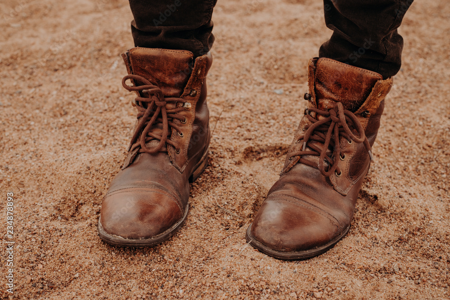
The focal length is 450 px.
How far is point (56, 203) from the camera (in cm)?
59.1
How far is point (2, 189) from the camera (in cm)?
61.5
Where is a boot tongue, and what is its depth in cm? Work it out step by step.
Location: (342, 84)
Edge pixels: (314, 82), (381, 79)
Apparent size = sqrt((381 - 314)^2 + (82 - 79)^2) = 67 px
Real size: about 7.8 cm
Distance from the camera = focal length * real size / apparent size = 450 * 7.8 / 67 = 52.4 cm
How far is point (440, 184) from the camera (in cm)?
65.1
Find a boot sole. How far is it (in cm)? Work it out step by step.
Location: (162, 235)
Edge pixels: (121, 246), (207, 165)
Apparent size = sqrt((207 - 121)^2 + (246 - 165)^2) = 118 px
Real size: about 13.4 cm
Distance from the camera = focal length * real size / apparent size = 450 * 13.4 / 118 = 51.1 cm
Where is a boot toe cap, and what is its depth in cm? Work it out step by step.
Location: (292, 227)
Edge pixels: (252, 222), (340, 230)
Apparent size = sqrt((340 - 252)^2 + (230 - 222)^2) = 88 px
Real size: about 10.1 cm
Distance from the camera = focal length * real size / apparent size = 450 * 10.1 / 88 = 51.6 cm
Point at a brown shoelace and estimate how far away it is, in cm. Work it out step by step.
Location: (325, 135)
Edge pixels: (305, 164), (353, 113)
Apparent size = sqrt((353 - 305)^2 + (164 - 113)^2) = 70 px
Real size: about 8.4 cm
Distance from the camera = focal length * real size / apparent size = 450 * 8.4 / 70 = 54.0 cm
